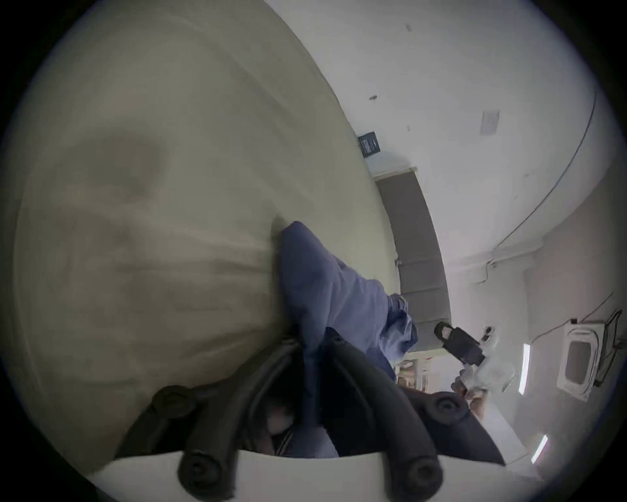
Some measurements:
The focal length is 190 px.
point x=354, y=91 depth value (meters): 0.67
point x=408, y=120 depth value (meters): 0.80
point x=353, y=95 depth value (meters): 0.69
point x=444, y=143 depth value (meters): 0.91
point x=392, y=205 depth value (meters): 1.08
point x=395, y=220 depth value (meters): 1.04
